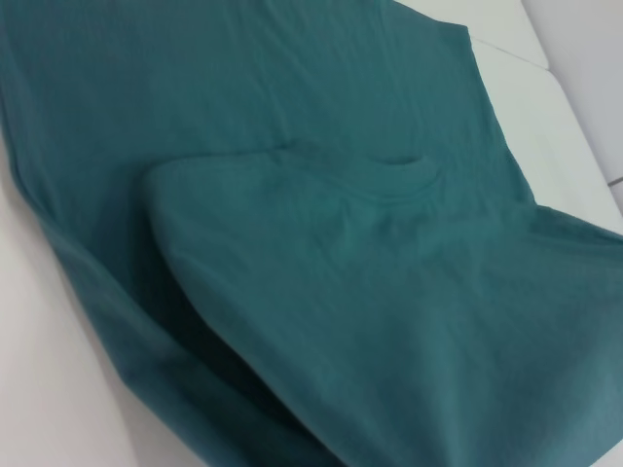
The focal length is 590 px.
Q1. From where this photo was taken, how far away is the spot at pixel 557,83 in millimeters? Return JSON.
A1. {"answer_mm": 895}

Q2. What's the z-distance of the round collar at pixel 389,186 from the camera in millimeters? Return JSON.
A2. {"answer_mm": 413}

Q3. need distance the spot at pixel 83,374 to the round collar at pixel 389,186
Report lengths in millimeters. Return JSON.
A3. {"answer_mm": 244}

